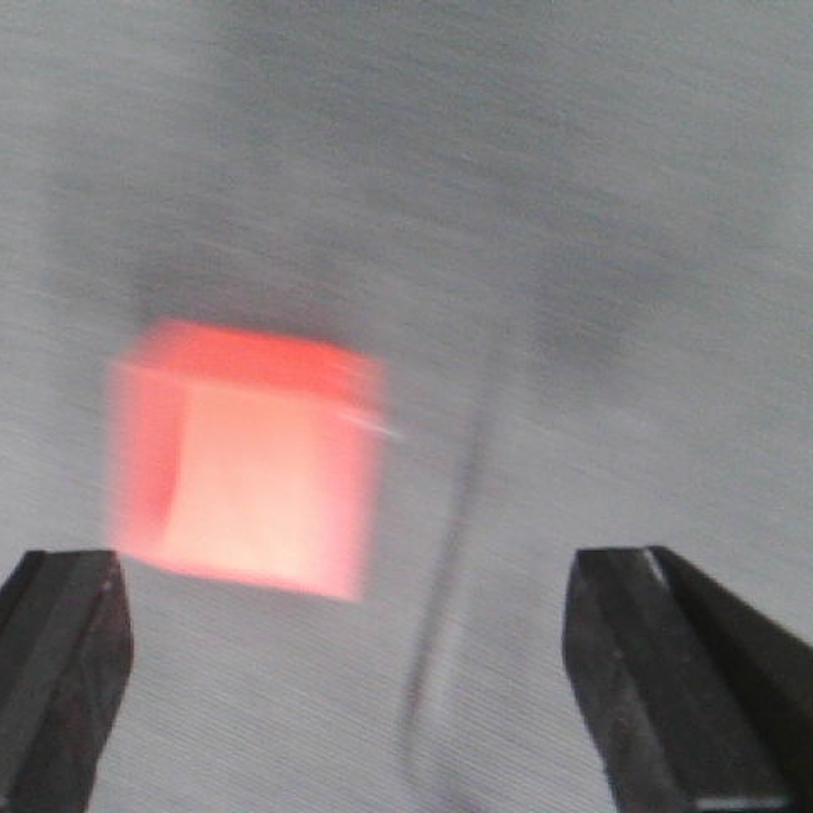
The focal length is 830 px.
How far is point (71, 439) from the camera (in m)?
0.166
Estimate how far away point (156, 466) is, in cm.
16.9
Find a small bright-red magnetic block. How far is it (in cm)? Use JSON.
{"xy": [244, 432], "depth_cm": 14.7}
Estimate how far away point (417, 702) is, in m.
0.179
